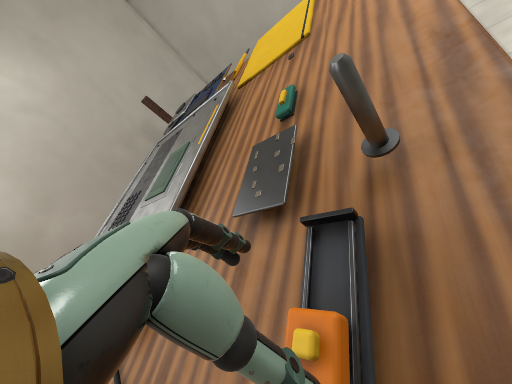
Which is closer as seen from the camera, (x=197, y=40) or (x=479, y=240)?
(x=479, y=240)

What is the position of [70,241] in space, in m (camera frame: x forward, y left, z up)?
(1.422, 1.193, -0.318)

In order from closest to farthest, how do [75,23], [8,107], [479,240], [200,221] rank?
[200,221] < [479,240] < [8,107] < [75,23]

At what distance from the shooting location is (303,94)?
2.142 feet

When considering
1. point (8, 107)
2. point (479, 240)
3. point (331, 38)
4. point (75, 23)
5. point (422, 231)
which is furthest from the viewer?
point (75, 23)

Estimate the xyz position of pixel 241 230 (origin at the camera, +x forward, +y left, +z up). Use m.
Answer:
(0.496, 0.033, -0.086)

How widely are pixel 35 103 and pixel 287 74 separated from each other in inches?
67.02

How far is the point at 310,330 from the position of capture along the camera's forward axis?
0.641 feet

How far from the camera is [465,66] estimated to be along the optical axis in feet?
1.139

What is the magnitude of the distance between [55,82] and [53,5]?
658 mm

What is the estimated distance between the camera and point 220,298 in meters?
0.075

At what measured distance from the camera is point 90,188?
1.572 metres

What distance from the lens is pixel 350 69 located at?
246 millimetres

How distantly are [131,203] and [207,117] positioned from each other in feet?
1.780

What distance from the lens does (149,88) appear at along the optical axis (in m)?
2.124

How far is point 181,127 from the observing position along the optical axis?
1313 mm

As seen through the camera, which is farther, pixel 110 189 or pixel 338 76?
pixel 110 189

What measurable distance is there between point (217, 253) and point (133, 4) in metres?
2.993

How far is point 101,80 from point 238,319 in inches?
92.26

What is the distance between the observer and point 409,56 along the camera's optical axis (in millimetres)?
443

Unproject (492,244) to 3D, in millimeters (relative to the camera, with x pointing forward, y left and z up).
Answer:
(219, -234, -52)

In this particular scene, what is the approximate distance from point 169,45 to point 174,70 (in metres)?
0.293

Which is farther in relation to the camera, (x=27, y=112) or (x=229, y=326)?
(x=27, y=112)
